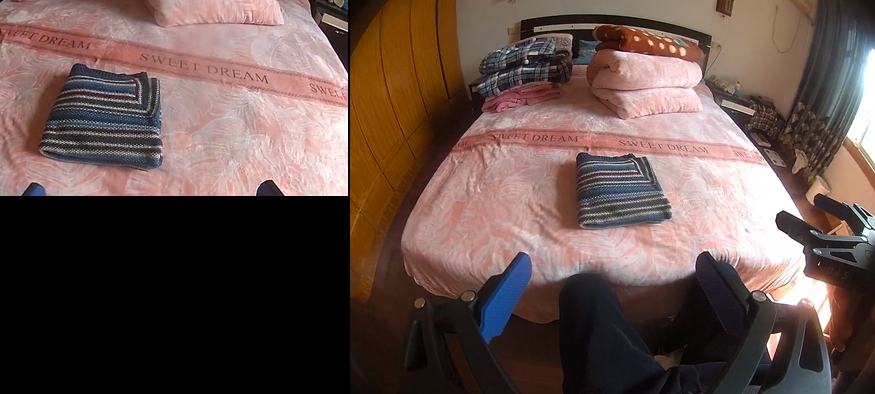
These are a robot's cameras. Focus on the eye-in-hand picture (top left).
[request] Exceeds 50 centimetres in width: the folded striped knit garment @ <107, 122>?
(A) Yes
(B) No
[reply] B
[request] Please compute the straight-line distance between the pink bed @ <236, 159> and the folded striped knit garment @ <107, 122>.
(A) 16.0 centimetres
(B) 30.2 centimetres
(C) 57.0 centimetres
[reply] B
